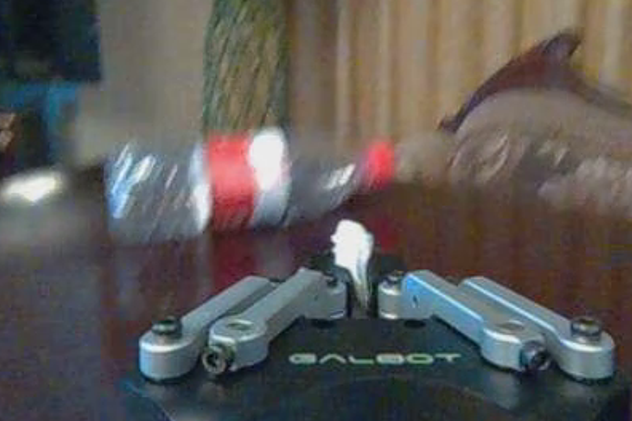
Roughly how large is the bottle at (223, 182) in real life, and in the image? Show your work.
Actual size ≈ 21.4 cm
Opposite edges: (107, 196), (394, 163)
Size in the image = √((394 - 107)² + (196 - 163)²) = 289 px
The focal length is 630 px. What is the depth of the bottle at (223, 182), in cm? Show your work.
Depth = focal length × actual size / size in the image = 630 × 21.4 / 289 = 46.7 cm
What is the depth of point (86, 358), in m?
0.28
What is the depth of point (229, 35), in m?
2.08
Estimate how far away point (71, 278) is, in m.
0.37
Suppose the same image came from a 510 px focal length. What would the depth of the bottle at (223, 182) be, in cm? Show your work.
Depth = focal length × actual size / size in the image = 510 × 21.4 / 289 = 37.8 cm
